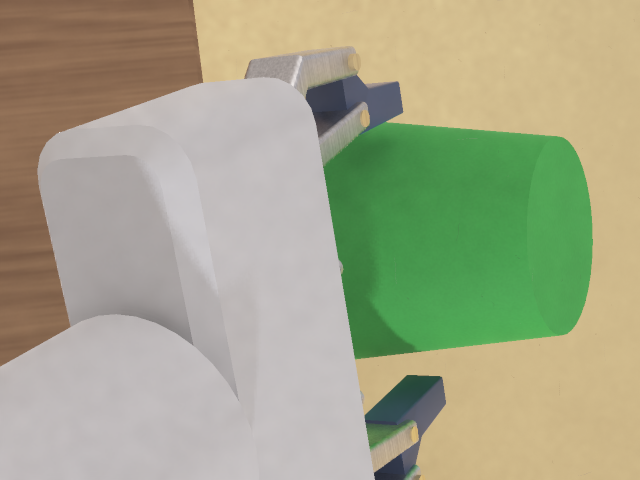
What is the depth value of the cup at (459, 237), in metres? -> 0.339
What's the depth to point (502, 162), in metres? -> 0.343
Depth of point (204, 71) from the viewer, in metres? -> 1.212
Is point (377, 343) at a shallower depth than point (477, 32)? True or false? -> true
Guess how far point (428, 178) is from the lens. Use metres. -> 0.347
